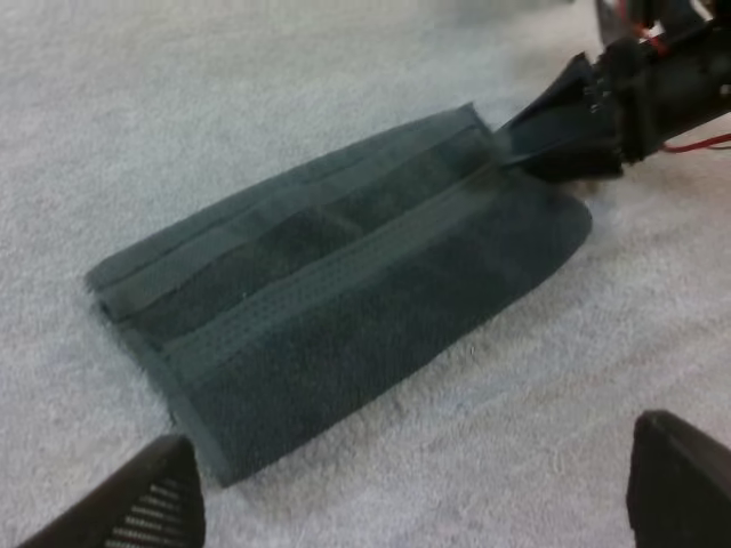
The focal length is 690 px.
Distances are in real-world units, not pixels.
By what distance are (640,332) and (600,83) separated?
16.1 centimetres

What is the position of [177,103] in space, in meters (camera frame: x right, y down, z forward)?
(-0.125, -0.111, 0.425)

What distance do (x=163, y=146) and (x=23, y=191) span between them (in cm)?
7.9

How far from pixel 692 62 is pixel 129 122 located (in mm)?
318

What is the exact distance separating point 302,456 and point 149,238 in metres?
0.14

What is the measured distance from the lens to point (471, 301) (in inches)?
16.24

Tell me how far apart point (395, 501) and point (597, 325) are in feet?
0.59

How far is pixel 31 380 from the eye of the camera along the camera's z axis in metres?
0.32

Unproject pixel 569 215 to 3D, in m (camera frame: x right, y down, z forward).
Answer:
(0.125, -0.047, 0.468)

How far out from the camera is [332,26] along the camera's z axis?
498mm

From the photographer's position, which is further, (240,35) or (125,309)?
(240,35)

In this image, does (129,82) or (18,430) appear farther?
(129,82)

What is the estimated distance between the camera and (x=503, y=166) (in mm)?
461

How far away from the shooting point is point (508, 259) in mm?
435

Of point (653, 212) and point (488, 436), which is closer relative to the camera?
point (488, 436)

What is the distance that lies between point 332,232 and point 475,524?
17.6 cm

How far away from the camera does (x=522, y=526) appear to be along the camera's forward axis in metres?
0.36

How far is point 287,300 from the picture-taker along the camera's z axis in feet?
1.23

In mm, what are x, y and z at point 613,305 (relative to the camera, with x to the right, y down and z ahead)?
(150, 13, 454)

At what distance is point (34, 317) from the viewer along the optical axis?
0.34 meters

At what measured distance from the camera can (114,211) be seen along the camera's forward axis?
378mm
